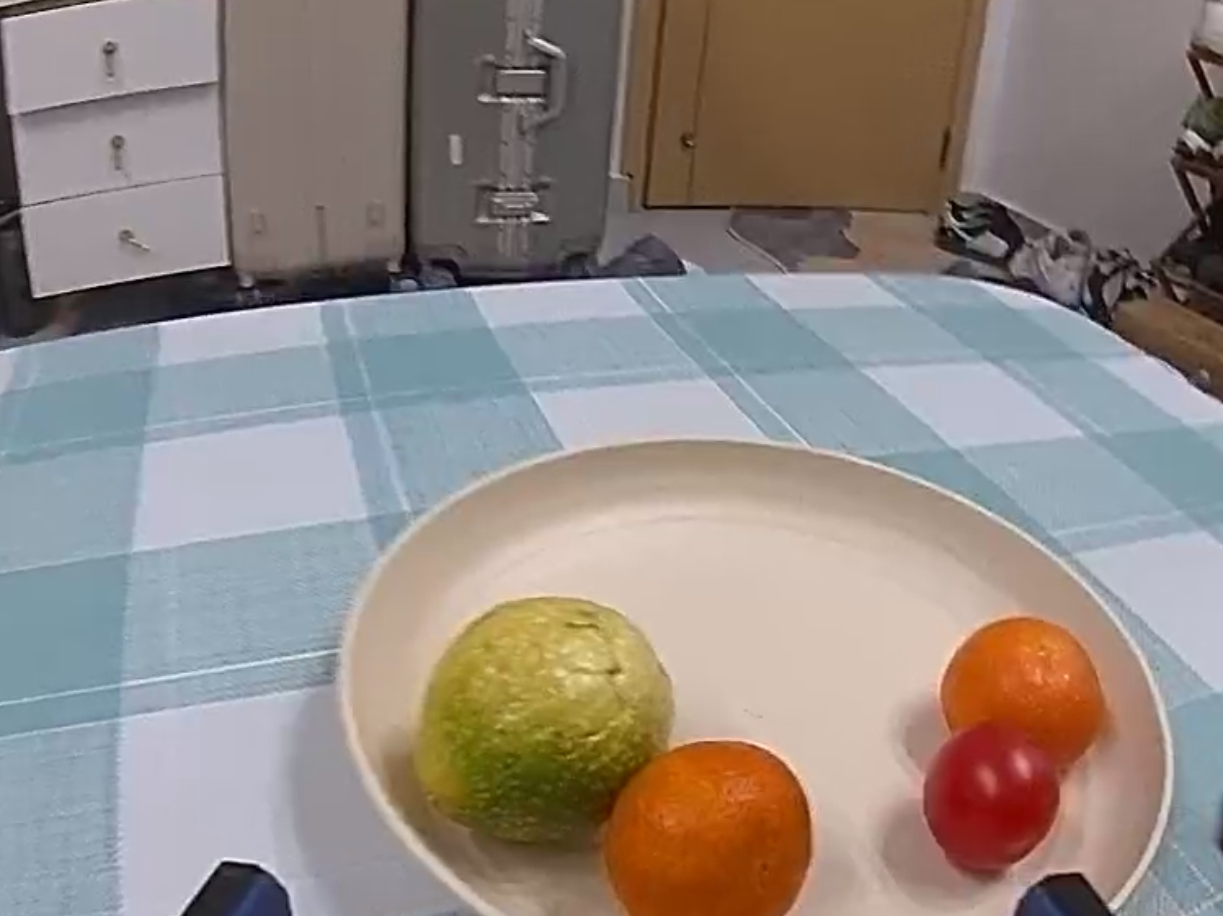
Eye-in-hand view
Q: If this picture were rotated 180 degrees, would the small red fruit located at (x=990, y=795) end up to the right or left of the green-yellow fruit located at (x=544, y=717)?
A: Left.
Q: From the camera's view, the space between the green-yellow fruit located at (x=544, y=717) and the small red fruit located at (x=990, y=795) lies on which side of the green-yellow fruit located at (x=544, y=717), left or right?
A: Right.
